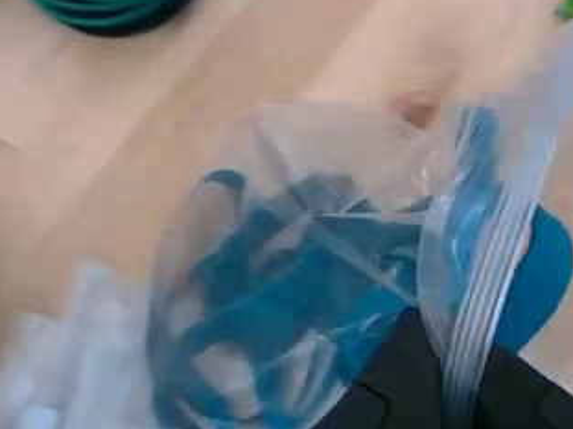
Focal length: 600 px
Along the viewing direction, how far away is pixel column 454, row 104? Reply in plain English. It's about 22.7 centimeters away.
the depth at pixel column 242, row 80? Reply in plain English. Close to 23.5 centimeters.
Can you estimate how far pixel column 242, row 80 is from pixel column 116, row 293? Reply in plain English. My estimate is 9.1 centimeters.
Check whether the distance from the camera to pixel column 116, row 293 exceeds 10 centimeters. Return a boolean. True
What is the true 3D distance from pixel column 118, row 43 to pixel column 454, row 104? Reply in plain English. Approximately 13.0 centimeters.
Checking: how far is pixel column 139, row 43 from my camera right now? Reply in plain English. Around 24.2 centimeters.
